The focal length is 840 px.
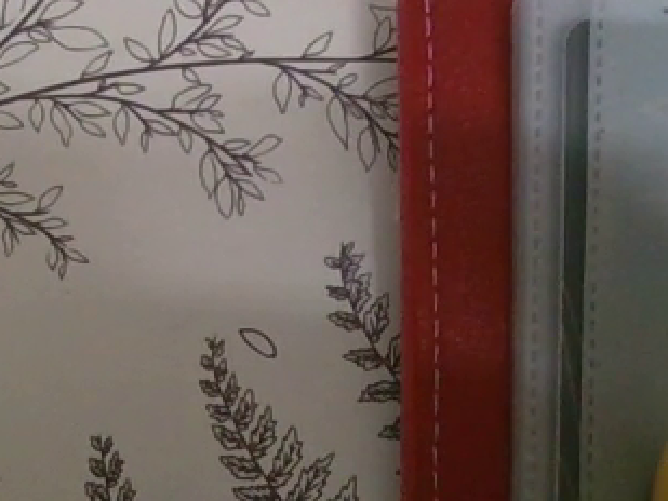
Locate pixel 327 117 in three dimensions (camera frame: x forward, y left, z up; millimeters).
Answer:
(106, 1, 17)

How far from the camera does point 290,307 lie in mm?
105

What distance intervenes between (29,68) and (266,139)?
3.1cm

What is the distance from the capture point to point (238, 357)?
10.5 centimetres

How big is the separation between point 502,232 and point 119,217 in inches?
1.82

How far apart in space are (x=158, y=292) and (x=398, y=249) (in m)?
0.030

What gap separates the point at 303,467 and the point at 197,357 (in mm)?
18

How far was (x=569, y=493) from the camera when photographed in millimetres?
103

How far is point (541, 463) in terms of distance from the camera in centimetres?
10.3

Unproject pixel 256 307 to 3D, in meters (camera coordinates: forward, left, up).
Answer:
(0.105, 0.010, -0.007)

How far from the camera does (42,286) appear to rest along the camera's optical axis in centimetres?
10.1

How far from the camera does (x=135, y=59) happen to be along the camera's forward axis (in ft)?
0.337

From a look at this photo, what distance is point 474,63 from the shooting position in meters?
0.102

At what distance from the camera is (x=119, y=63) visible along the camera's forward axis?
0.103 meters

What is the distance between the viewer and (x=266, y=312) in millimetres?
105

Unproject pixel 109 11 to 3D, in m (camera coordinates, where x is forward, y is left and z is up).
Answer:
(0.102, 0.029, 0.030)

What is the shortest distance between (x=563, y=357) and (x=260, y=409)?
1.41 inches

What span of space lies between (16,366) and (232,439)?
28 mm
